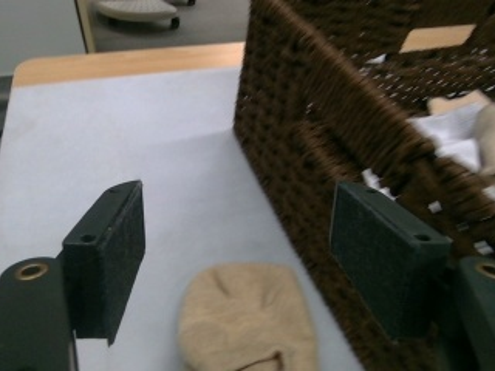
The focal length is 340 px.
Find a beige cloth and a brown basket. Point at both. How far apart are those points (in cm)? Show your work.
Beige cloth: at (246, 328), depth ≈ 18.2 cm
Brown basket: at (325, 104), depth ≈ 17.2 cm
Gap across the image ≈ 12.6 cm
Depth gap = 18.2 - 17.2 = 1.0 cm
Straight-line distance = √(gap across the image² + depth gap²) = √(12.6² + 1.0²) = 12.6 cm
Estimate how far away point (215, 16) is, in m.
1.978
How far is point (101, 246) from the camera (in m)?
0.069
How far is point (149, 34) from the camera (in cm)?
178.3
